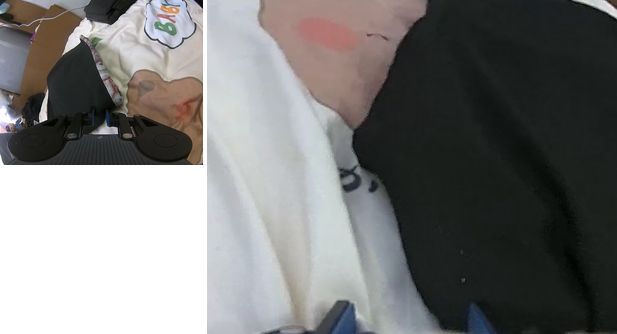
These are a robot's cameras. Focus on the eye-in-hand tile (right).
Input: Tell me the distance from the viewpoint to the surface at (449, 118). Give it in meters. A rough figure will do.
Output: 0.24 meters
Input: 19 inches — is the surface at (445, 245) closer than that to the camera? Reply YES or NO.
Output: YES
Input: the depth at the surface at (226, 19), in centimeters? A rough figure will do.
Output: 26 centimeters
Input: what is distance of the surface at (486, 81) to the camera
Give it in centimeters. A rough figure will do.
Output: 27 centimeters
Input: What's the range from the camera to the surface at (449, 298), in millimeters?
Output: 183 millimeters
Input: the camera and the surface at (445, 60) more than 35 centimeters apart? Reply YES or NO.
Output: NO
